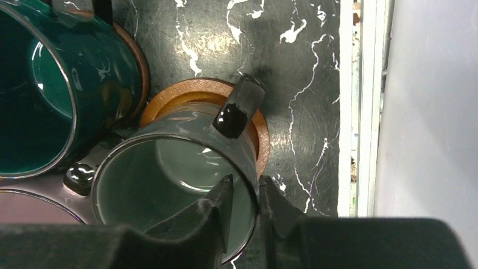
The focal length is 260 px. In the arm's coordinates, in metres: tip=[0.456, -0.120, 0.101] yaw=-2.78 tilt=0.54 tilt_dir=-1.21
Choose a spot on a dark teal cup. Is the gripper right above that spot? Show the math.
Dark teal cup: pixel (70, 74)
Spot straight below the gripper: (247, 141)
Gap right in the image ≈ -0.079 m
Gap up in the image ≈ 0.059 m
Image right, in the arm's axes = (cos(yaw), sin(yaw)) = (cos(-2.78), sin(-2.78)) = (-0.935, -0.354)
Image up, in the arm's axes = (-sin(yaw), cos(yaw)) = (0.354, -0.935)
Move = gap right · image right + gap up · image up = -0.079 · (-0.935, -0.354) + 0.059 · (0.354, -0.935) = (0.095, -0.027) m
Target = tip + move = (0.456, -0.120) + (0.095, -0.027) = (0.551, -0.147) m
Distance to move = √(0.095² + (-0.027)²) = 0.099 m
Lined up (within 0.02 m)? 0.099 ≥ 0.02, so no
